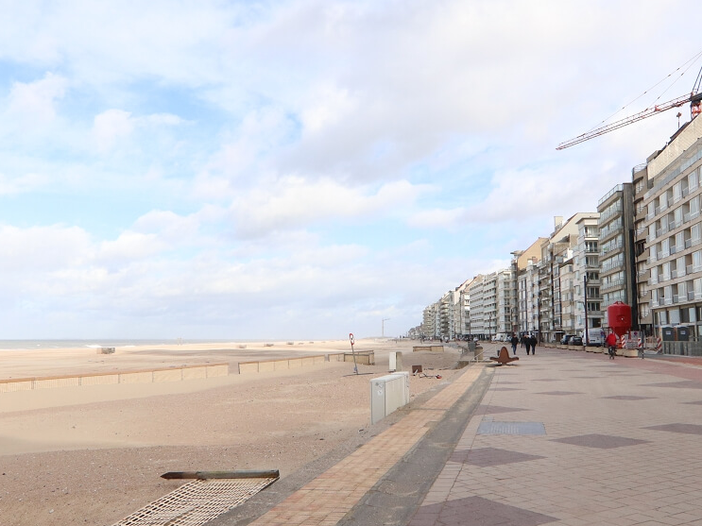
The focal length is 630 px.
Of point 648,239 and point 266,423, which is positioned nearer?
point 266,423

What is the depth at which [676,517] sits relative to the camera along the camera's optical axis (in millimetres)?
4573

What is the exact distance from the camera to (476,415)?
1077 centimetres

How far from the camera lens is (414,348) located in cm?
7203

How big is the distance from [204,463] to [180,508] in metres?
2.63

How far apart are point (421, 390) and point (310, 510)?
1393cm

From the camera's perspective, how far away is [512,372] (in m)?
24.6

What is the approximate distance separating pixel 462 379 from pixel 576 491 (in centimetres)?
1457

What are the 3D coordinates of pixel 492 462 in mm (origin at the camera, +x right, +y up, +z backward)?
(1526, -2143, -6686)

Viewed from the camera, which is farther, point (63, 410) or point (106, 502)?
point (63, 410)

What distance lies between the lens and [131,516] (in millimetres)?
5948

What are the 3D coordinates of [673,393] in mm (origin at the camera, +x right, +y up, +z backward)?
(7758, -3138, -14806)

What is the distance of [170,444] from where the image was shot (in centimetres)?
1079

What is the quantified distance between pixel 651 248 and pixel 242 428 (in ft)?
226

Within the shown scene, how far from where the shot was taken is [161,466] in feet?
28.1

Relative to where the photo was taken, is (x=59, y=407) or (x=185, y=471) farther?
(x=59, y=407)

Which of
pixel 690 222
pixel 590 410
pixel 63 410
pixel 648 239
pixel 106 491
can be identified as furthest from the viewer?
pixel 648 239

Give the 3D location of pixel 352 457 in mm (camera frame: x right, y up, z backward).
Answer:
(24, -2134, -6875)

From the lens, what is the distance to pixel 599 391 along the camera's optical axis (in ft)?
51.1

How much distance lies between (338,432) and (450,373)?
1526 cm

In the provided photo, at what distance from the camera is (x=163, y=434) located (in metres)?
12.0

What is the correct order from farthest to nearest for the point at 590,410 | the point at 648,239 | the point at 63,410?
the point at 648,239, the point at 63,410, the point at 590,410

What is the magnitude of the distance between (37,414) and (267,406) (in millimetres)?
5934
